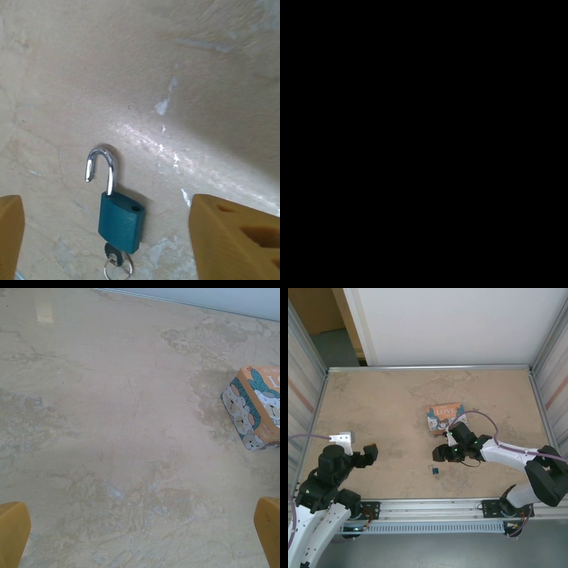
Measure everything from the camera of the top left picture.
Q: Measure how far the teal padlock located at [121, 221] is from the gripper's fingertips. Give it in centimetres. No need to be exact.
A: Roughly 6 cm.
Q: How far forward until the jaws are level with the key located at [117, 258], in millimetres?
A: 33 mm from the fingertips.
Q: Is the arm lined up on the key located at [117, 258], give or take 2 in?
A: nope
